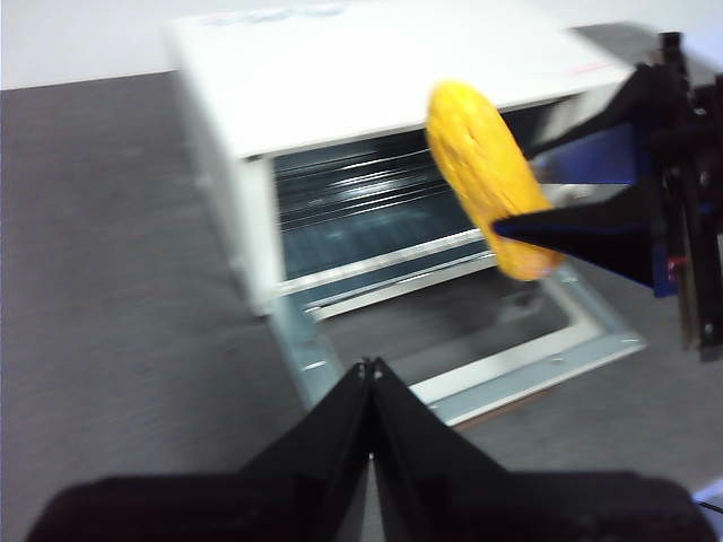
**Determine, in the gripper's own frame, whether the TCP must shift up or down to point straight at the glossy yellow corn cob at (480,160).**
Up.

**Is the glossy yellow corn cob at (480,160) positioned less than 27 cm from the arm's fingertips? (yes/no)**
Yes.

